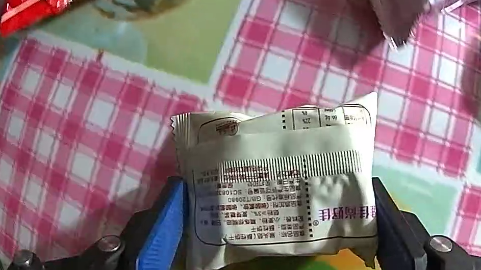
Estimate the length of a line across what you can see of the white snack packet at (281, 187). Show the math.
True size ≈ 4.9 cm
Endpoints: (274, 112), (288, 255)
Size in pixels = √((288 − 274)² + (255 − 112)²) = 144 px
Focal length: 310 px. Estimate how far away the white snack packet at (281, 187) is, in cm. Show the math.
Depth = focal length × true size ÷ size in pixels = 310 × 4.9 ÷ 144 = 10.5 cm
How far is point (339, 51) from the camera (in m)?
0.136
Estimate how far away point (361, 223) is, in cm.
9.5
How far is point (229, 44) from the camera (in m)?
0.136
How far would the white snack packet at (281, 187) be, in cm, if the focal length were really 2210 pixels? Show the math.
Depth = focal length × true size ÷ size in pixels = 2210 × 4.9 ÷ 144 = 75.2 cm
